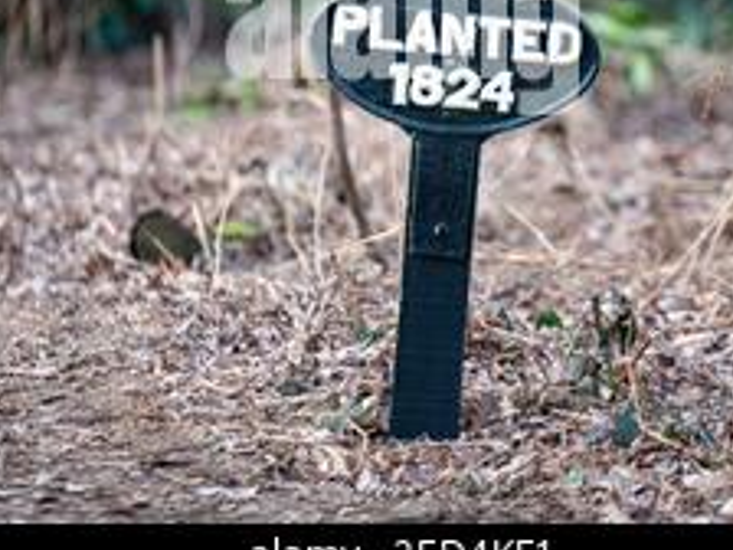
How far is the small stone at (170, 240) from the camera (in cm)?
482.4
